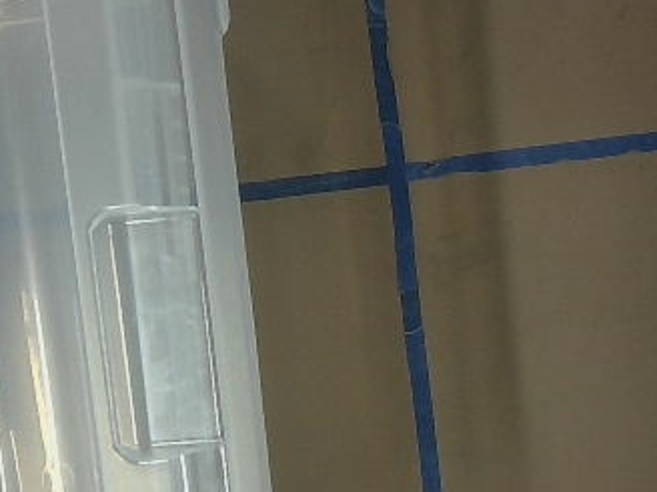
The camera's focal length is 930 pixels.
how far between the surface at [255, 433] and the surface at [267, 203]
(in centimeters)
approx 20.4 cm

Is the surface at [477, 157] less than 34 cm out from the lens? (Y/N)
N

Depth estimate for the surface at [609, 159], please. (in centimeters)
The depth is 48.1 cm.

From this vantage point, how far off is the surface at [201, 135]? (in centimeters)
The surface at [201, 135] sits about 31.4 cm away.

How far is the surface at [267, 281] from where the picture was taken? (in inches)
19.5 in from the camera.

